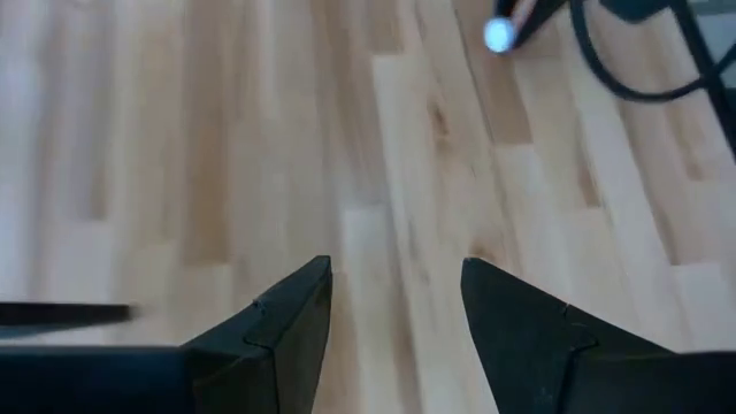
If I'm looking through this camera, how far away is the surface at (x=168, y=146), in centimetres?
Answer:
Around 29.9 cm.
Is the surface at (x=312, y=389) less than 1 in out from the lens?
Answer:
No
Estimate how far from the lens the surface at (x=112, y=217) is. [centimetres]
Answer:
That's 28.1 cm.
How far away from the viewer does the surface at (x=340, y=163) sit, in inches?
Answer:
12.0 in, roughly.
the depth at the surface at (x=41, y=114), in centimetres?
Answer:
Somewhere near 29.9 cm.
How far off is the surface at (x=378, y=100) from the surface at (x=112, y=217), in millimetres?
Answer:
roughly 231 mm
